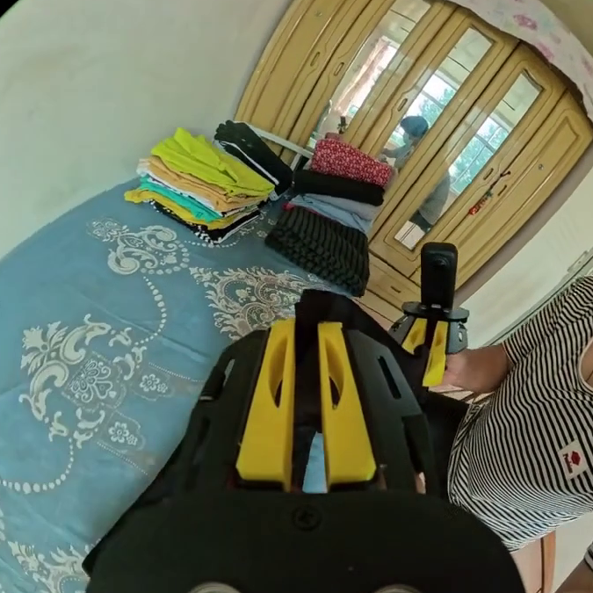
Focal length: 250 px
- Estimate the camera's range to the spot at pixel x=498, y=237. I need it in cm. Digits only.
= 152.5
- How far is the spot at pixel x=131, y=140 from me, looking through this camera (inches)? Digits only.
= 32.2
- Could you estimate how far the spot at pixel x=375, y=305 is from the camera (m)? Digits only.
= 2.289
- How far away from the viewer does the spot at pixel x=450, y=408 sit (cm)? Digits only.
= 62.4
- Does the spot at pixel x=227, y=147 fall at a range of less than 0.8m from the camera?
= No.
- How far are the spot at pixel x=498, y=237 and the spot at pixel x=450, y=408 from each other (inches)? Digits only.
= 64.2
